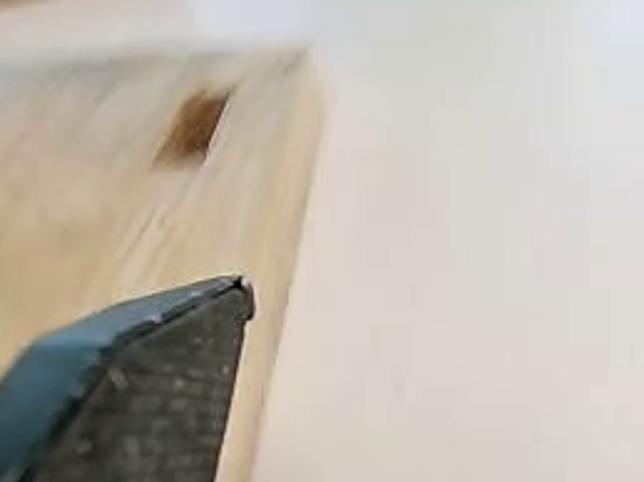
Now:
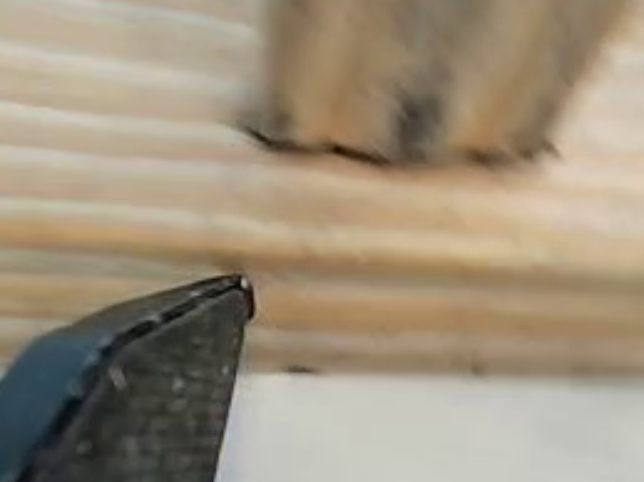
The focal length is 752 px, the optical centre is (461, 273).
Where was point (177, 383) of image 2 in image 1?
on the gripper
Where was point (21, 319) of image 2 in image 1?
out of view
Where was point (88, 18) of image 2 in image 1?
hidden
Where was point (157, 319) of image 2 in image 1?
on the gripper
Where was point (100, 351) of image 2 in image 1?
on the gripper
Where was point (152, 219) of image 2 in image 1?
out of view
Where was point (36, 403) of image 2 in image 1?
on the gripper
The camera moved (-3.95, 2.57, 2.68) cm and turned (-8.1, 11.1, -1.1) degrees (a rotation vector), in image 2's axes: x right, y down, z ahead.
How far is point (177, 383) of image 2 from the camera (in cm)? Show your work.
Match in image 1: it moves with the camera, so can't triangulate
Depth by eye ~ 7.8 cm
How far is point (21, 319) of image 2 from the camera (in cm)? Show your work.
Match in image 1: out of view, so can't triangulate
Depth by eye ~ 10.3 cm
